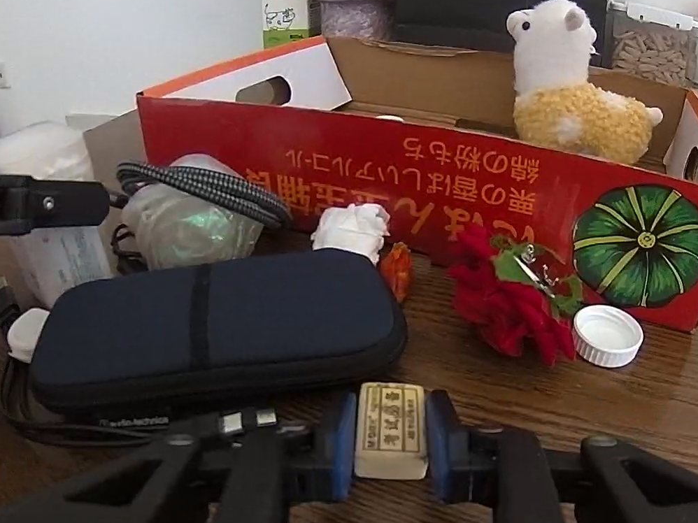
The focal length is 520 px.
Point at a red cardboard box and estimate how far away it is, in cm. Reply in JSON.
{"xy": [362, 177], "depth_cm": 24.0}
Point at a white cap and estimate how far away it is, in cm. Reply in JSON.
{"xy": [608, 335], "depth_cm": 19.9}
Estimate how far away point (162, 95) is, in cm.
29.2
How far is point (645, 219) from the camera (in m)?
0.191
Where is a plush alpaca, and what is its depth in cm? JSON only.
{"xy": [572, 93], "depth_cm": 33.9}
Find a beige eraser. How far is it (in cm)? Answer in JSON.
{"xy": [392, 428], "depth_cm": 12.6}
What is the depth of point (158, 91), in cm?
29.1
